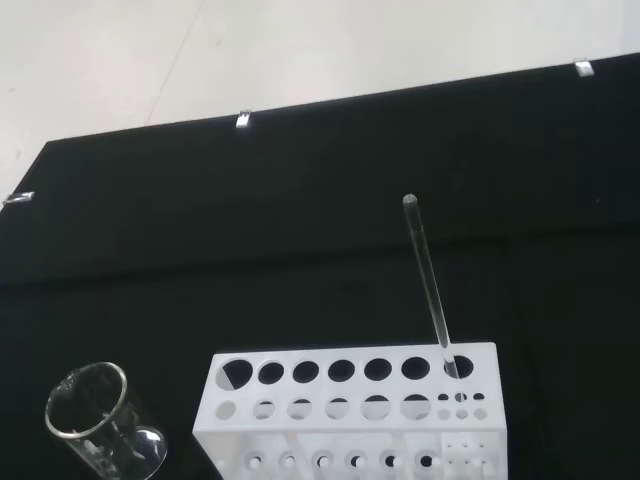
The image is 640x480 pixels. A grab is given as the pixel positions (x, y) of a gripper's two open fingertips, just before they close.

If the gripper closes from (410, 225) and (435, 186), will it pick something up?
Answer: No

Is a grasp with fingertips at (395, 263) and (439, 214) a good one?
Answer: Yes

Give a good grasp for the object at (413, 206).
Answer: [[410, 255], [434, 223]]

